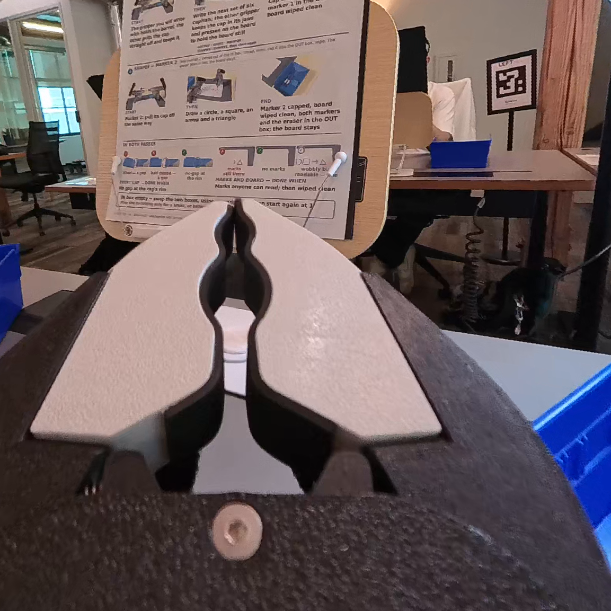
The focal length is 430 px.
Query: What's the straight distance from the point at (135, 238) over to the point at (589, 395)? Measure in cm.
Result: 39.5
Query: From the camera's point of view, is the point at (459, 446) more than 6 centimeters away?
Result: yes
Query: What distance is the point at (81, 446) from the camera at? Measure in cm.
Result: 6.2
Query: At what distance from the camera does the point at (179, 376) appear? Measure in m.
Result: 0.073
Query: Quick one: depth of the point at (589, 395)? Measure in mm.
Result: 290
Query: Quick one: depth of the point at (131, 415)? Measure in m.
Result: 0.067
